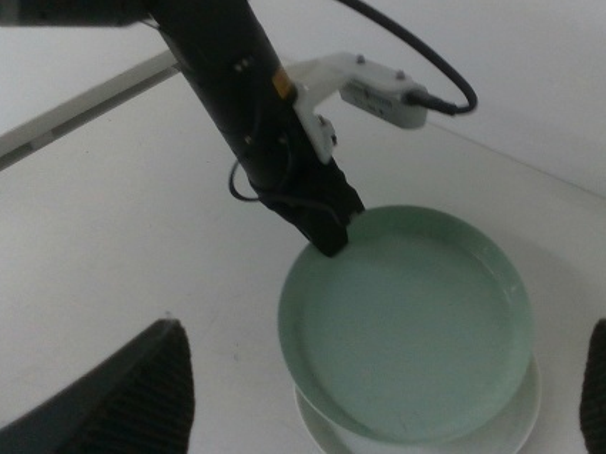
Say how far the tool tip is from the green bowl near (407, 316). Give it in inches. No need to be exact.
15 inches.
